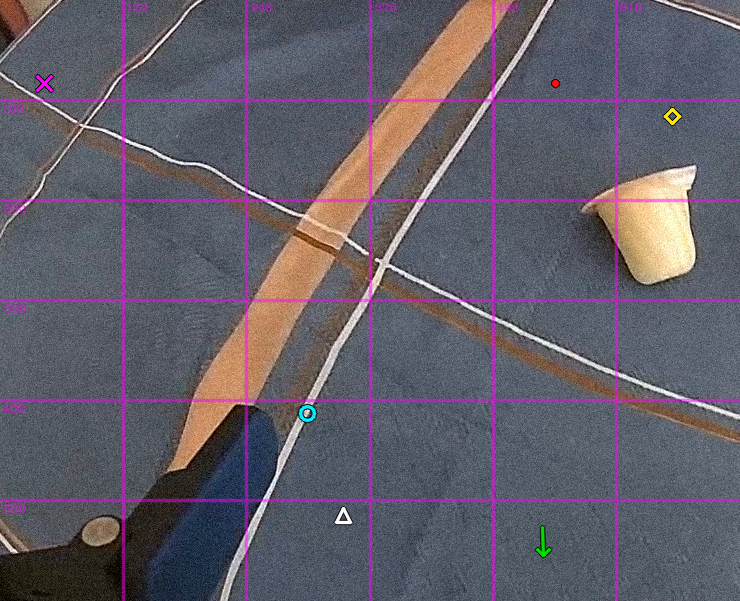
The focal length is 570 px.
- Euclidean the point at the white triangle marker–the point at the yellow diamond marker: 22.9 cm
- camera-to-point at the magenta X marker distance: 35.4 cm
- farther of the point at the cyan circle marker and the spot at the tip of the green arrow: The point at the cyan circle marker
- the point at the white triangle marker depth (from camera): 19.4 cm
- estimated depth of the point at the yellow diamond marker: 23.1 cm
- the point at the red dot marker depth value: 25.3 cm
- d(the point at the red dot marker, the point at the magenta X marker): 36.3 cm
